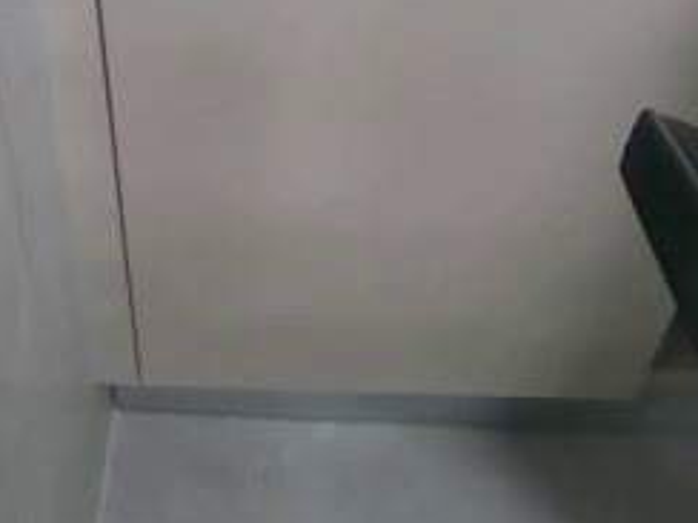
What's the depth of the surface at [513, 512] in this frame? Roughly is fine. about 83 centimetres
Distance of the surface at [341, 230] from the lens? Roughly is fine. about 64 centimetres
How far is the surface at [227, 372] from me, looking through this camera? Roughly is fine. about 75 centimetres
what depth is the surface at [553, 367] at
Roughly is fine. about 76 centimetres
